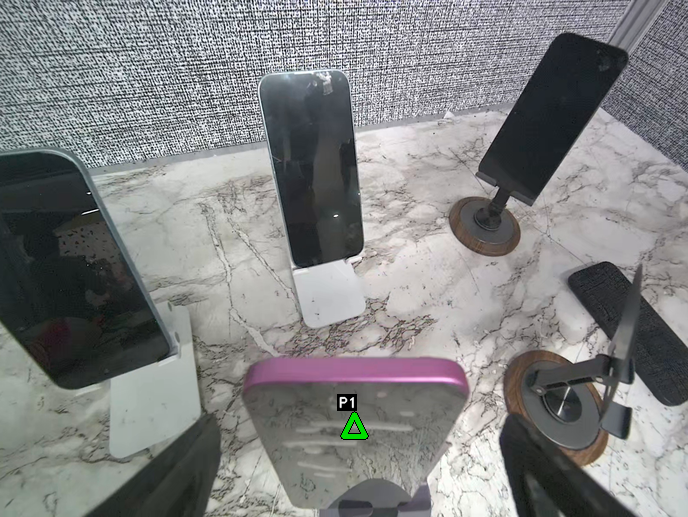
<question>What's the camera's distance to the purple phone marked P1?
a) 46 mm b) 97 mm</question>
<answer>b) 97 mm</answer>
